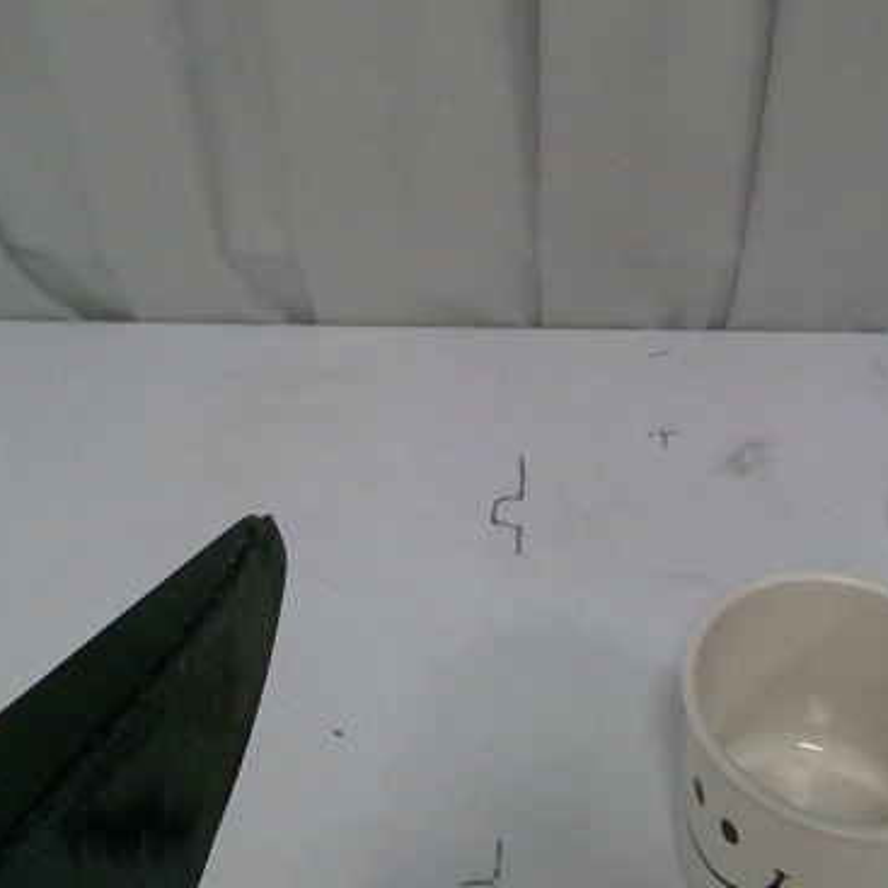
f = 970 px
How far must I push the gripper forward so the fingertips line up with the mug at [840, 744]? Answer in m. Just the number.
0.156
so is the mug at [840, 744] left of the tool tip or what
no
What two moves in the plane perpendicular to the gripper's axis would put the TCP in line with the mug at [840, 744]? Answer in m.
0.093 to the right / 0.249 down
